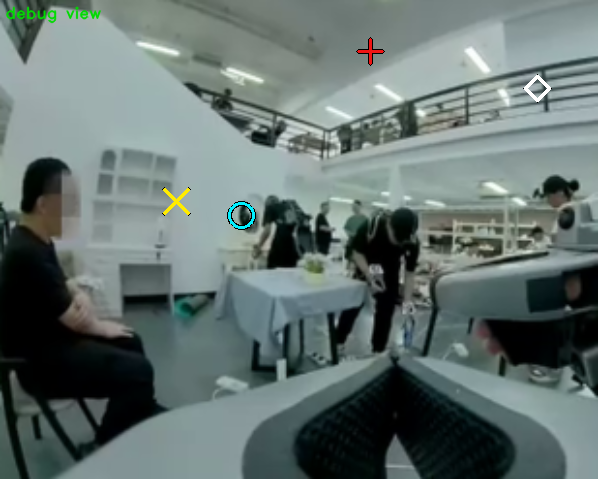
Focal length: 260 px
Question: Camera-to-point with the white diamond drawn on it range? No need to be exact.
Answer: About 2.9 m.

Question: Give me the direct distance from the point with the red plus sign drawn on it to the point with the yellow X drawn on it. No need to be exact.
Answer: That's roughly 5.9 m.

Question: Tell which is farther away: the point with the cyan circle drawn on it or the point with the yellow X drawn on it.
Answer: The point with the cyan circle drawn on it is further away.

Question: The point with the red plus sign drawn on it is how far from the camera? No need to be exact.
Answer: The point with the red plus sign drawn on it sits about 6.1 m away.

